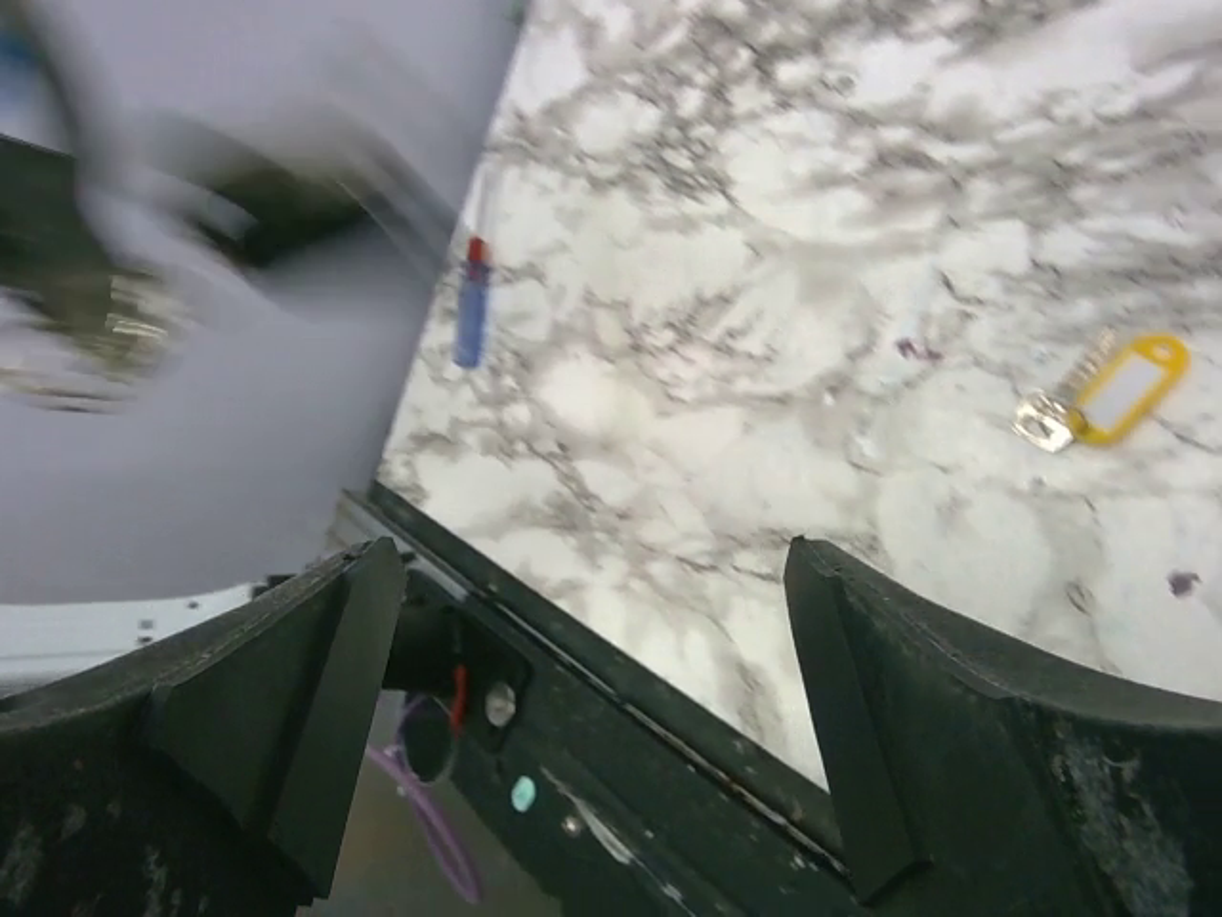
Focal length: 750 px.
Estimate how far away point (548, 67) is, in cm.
68.1
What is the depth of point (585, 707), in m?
0.470
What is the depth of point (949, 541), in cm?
32.6
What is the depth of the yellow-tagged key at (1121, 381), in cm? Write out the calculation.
Physical size ~ 2.4 cm
Edge pixels: (1105, 365), (1150, 411)
Apparent size = sqrt((1150 - 1105)**2 + (411 - 365)**2) = 64 px
Depth = focal length * physical size / apparent size = 750 * 2.4 / 64 = 28.1 cm
